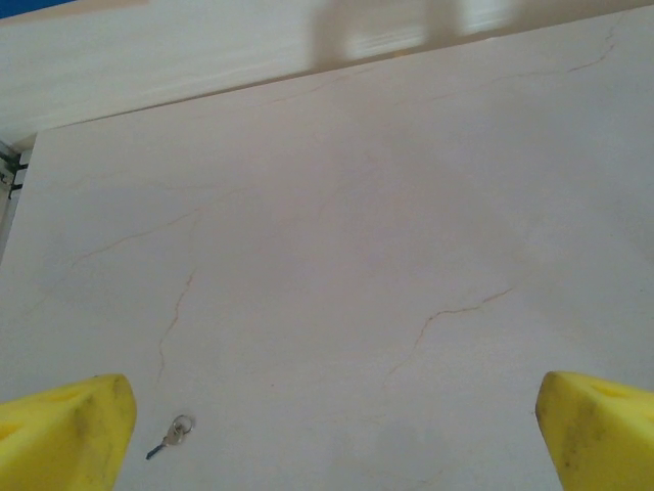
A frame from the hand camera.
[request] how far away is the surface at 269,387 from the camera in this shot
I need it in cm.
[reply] 30.9
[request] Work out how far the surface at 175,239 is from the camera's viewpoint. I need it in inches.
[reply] 15.0
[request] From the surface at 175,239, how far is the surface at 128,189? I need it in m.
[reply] 0.089
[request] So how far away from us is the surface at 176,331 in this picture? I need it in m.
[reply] 0.340
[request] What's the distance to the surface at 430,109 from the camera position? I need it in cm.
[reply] 40.2
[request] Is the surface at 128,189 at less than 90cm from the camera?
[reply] Yes
